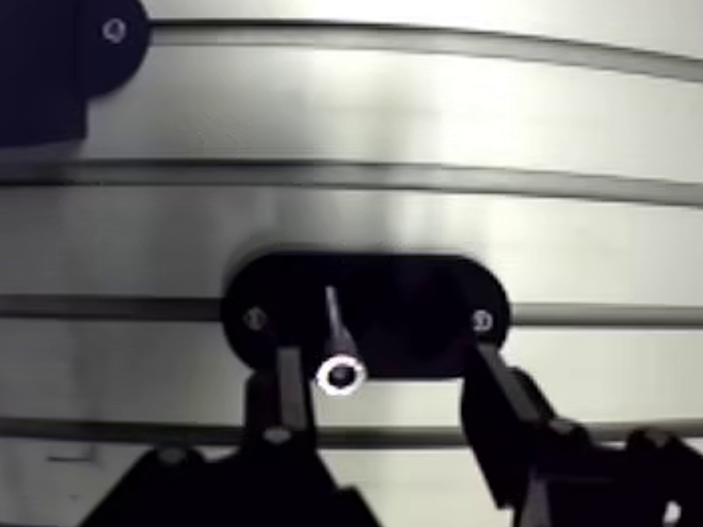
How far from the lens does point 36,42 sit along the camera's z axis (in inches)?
7.72

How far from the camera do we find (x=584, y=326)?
0.295 meters

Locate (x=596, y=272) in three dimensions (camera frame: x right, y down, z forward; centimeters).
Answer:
(9.5, 0.3, 28.8)

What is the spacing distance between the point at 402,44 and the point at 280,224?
0.079m

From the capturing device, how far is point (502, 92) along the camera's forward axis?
270mm

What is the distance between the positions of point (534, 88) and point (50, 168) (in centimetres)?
17.8

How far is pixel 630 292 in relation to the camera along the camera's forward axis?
29.1 centimetres

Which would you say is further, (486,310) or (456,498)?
(456,498)

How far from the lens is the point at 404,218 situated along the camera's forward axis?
0.905 feet

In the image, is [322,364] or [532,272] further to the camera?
[532,272]

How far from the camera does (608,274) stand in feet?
0.947

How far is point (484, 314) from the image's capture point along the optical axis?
0.274 meters

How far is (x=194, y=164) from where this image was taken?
26.9cm

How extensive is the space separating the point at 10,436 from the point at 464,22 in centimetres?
23.4

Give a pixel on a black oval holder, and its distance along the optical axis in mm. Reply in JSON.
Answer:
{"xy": [370, 310], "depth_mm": 261}

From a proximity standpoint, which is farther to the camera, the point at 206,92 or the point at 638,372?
the point at 638,372

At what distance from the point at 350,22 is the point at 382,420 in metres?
0.148

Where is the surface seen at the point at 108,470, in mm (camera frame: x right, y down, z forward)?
(-94, 81, 283)
